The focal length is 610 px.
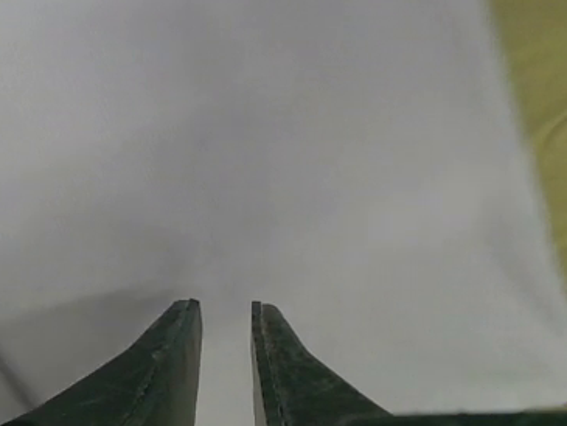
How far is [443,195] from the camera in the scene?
0.699 feet

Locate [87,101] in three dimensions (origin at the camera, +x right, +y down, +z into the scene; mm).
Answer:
(-50, -28, 153)

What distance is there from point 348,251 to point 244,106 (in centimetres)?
5.9

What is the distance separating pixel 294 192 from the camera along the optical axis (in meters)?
0.186

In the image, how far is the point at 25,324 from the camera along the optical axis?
15.7 cm

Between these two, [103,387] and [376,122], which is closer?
[103,387]

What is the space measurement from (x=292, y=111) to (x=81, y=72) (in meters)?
0.061

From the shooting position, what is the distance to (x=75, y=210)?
15.7cm

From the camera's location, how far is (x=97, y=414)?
7.8cm

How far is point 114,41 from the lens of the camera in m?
0.153

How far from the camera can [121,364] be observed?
0.321ft

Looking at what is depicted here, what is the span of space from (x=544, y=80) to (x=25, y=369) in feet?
0.644

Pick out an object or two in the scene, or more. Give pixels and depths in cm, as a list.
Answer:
- pink cloth (215,100): 16.9 cm

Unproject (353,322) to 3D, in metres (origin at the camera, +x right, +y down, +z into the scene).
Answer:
(0.024, 0.037, 0.207)

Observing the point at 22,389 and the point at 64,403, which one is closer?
the point at 64,403

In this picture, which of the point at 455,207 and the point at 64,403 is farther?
the point at 455,207

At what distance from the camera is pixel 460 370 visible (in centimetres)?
23.5

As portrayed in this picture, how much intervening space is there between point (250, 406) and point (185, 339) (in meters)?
0.090
